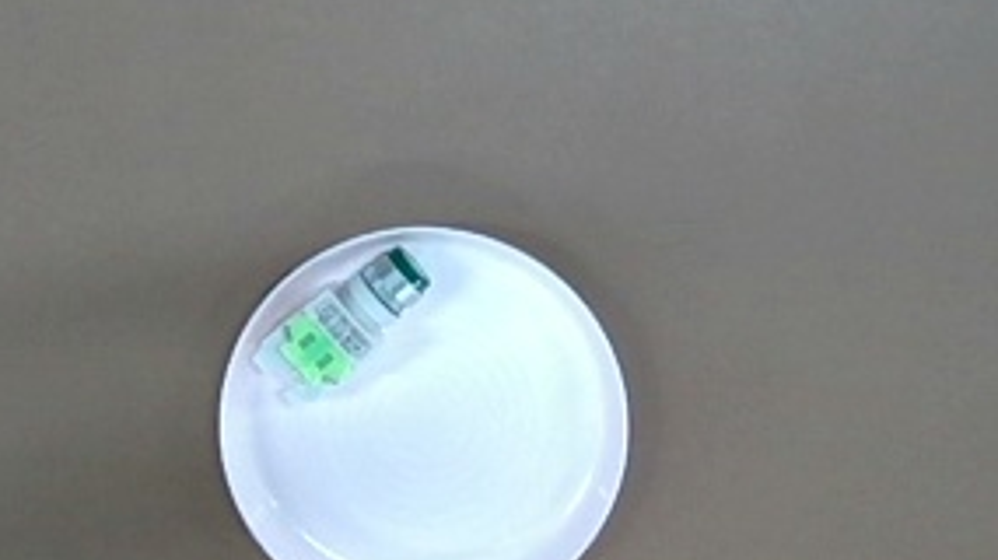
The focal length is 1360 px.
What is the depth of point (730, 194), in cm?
61.4
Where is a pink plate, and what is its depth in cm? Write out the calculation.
Location: (474, 484)
Edge pixels: (218, 427), (628, 427)
Span in pixels = 628 − 218 = 410 px
Physical span ≈ 18.6 cm
Distance = focal length × physical span / span in pixels = 1360 × 18.6 / 410 = 61.7 cm
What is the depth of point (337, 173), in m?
0.615
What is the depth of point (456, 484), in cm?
63.0
